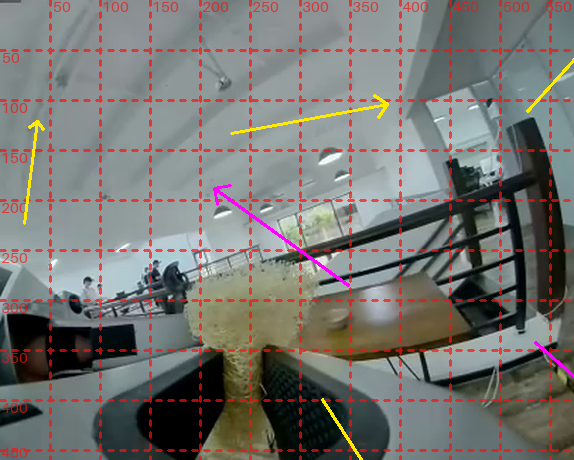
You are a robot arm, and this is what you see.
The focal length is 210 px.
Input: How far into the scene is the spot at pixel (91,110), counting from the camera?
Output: Its depth is about 206 centimetres.
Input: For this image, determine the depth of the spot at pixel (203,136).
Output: The camera is 418 centimetres from the spot at pixel (203,136).
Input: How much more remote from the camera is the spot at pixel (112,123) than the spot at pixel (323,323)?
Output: by 162 centimetres
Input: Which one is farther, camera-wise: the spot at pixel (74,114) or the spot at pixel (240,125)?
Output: The more distant is the spot at pixel (240,125).
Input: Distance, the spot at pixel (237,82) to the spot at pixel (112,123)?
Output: Roughly 223 centimetres.
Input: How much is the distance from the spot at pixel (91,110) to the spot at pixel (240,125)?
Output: Straight line: 297 centimetres.
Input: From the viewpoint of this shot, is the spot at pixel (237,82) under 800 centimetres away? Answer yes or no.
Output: yes
